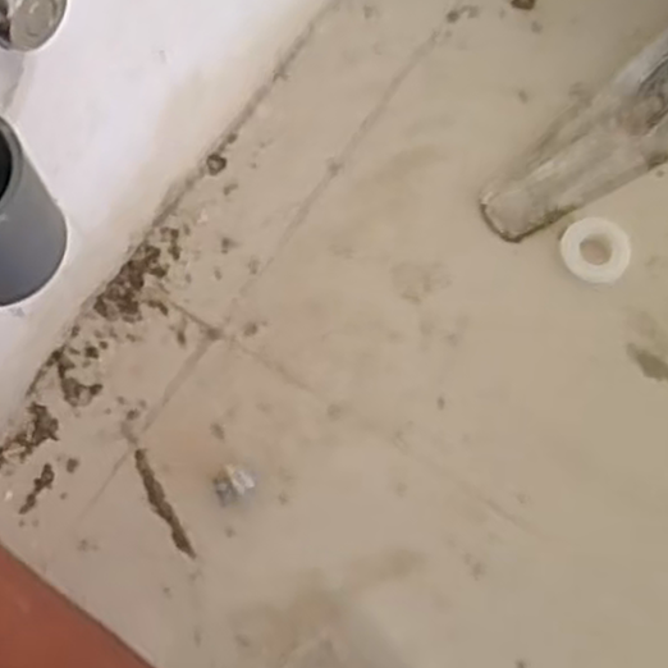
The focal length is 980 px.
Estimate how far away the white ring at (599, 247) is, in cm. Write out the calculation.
Opposite edges: (558, 251), (632, 251)
True size: about 5.5 cm
Size in the image = 632 - 558 = 74 px
Depth = focal length * true size / size in the image = 980 * 5.5 / 74 = 72.8 cm
